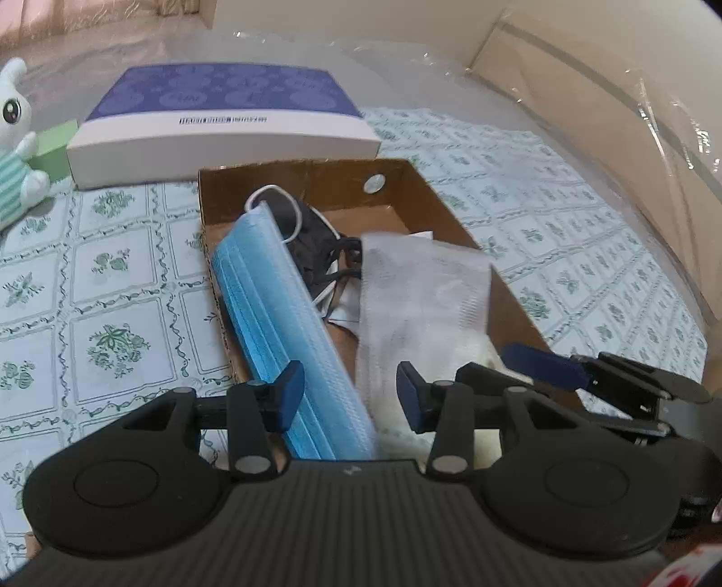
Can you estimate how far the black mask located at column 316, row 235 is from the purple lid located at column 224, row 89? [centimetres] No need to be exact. Approx. 28cm
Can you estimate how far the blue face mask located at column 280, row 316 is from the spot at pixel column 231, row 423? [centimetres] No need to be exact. Approx. 8cm
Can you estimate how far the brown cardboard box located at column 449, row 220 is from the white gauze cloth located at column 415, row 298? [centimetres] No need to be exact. Approx. 12cm
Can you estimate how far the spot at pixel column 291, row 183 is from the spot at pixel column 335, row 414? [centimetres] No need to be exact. Approx. 22cm
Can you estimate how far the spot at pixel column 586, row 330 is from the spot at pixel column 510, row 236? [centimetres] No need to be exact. Approx. 16cm
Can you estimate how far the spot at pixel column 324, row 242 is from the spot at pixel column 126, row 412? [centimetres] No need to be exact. Approx. 19cm
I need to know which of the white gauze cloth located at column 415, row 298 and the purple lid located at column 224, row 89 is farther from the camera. The purple lid
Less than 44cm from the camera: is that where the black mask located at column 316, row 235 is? Yes
